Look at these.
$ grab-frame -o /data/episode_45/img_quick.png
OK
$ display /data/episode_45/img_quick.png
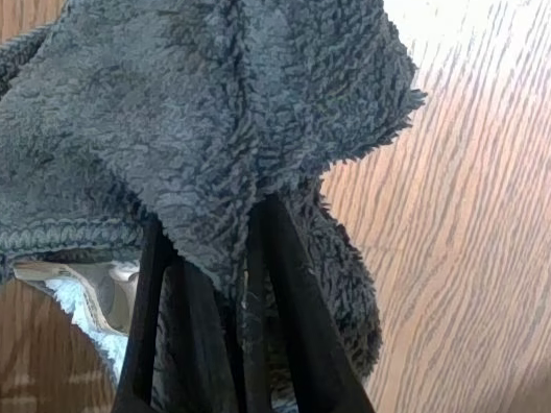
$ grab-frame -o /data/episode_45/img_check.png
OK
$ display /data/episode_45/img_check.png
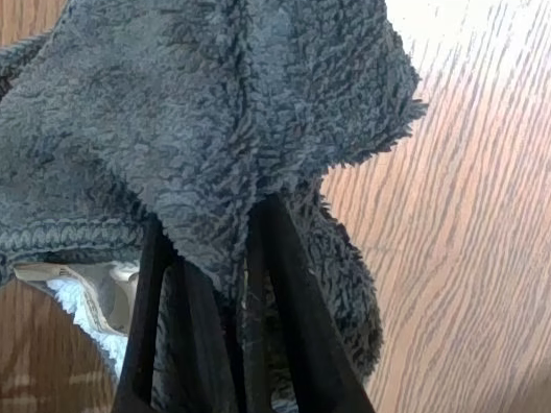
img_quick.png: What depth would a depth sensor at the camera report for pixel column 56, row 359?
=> About 50.9 centimeters.
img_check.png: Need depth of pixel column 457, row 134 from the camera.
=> 47.2 centimeters, roughly.
